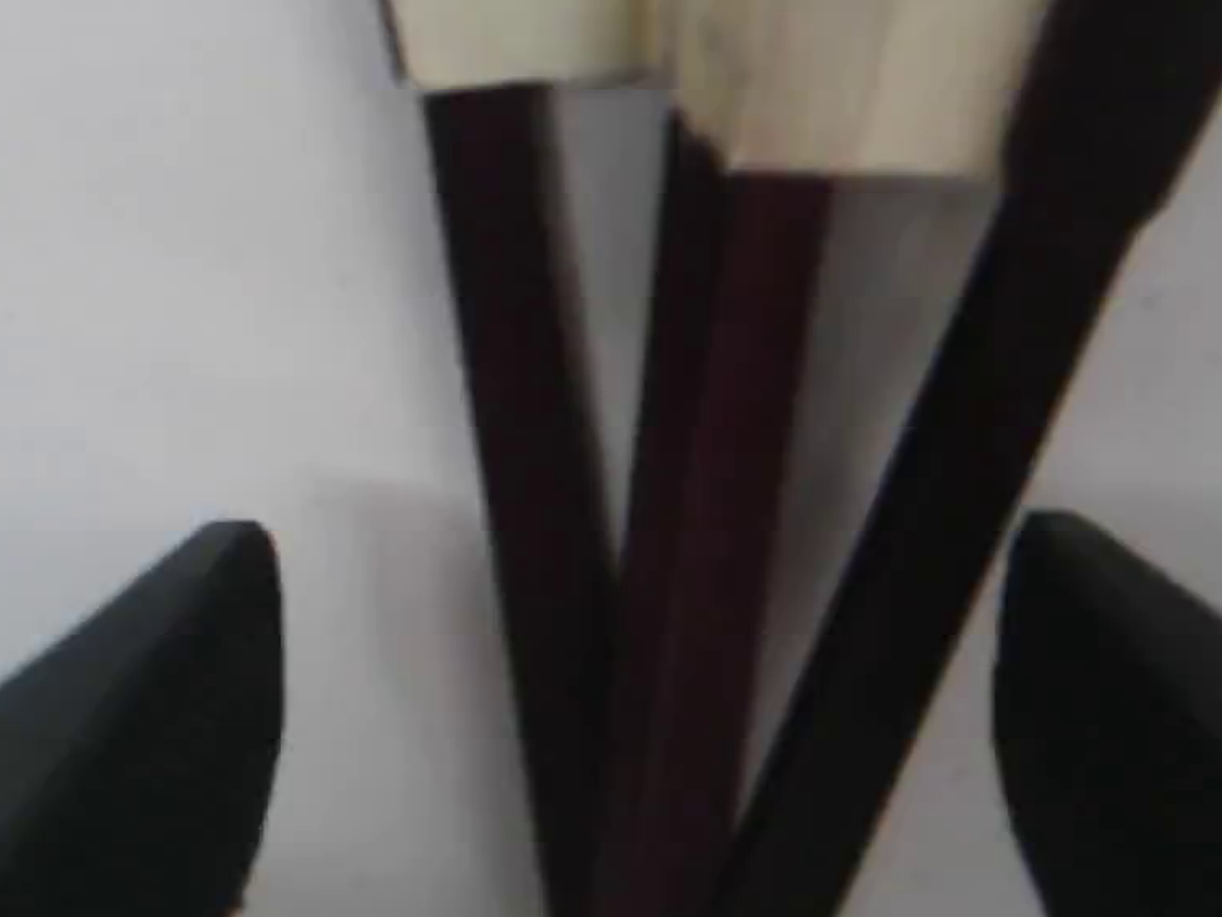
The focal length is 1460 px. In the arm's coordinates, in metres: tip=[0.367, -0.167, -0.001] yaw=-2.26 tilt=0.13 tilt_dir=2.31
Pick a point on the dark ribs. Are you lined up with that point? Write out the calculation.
Dark ribs: pixel (714, 458)
Going straight down, the gripper lands at: (635, 631)
Error right in the picture ~ 0.005 m
Error up in the picture ~ 0.020 m
Picture right, in the arm's axes = (cos(yaw), sin(yaw)) = (cos(-2.26), sin(-2.26)) = (-0.636, -0.772)
Picture up, in the arm's axes = (-sin(yaw), cos(yaw)) = (0.772, -0.636)
Move = error right * picture right + error up * picture up = 0.005 * (-0.636, -0.772) + 0.020 * (0.772, -0.636) = (0.012, -0.017) m
New position = tip + move = (0.367, -0.167) + (0.012, -0.017) = (0.379, -0.184) m
Distance to move = sqrt(0.012**2 + (-0.017)**2) = 0.021 m
Lined up (within 0.02 m)? 0.021 >= 0.02, so no
